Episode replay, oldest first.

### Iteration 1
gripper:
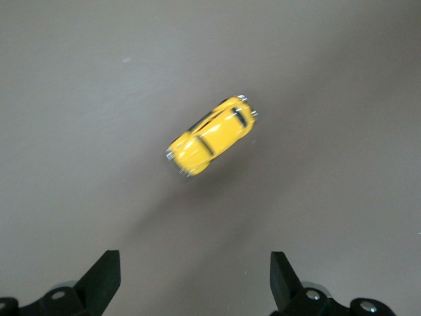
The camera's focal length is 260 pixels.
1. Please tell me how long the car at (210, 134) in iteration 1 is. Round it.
around 11 centimeters

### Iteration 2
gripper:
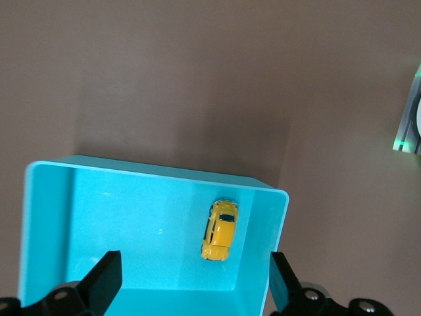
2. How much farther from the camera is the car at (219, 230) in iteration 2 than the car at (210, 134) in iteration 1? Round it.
12 centimeters
